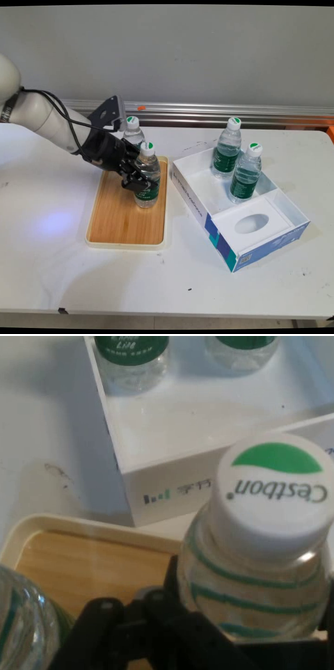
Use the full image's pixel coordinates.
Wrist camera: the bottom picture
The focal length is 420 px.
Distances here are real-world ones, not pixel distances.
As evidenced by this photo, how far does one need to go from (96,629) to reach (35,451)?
0.255 meters

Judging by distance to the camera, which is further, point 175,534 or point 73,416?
point 73,416

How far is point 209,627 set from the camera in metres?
0.106

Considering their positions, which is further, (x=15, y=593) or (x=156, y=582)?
(x=156, y=582)

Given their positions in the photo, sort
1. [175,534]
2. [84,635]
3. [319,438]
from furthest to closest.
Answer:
1. [175,534]
2. [319,438]
3. [84,635]

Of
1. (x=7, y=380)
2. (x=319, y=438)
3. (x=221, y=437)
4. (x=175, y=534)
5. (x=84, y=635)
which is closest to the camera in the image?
(x=84, y=635)

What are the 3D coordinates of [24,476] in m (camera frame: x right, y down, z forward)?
(-0.112, -0.021, 0.332)

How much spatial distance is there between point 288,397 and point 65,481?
197 mm

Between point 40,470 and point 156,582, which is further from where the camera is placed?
point 40,470

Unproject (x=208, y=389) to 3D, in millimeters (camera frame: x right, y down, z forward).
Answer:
(36, -98, 363)

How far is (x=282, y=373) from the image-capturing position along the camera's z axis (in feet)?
1.205

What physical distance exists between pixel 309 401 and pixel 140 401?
0.465ft

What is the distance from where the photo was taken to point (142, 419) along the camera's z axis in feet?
1.150

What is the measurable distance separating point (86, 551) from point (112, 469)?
7.1 cm

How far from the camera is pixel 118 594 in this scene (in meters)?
0.284

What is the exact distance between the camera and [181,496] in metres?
0.288

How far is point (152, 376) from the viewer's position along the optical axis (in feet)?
1.148

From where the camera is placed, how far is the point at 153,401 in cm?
35.8

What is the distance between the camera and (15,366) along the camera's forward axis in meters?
0.385

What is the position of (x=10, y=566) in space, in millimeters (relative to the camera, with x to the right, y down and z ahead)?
(-109, 44, 293)

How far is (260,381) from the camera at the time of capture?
364 millimetres

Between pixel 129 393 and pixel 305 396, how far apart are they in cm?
14.8

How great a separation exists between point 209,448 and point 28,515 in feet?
0.451
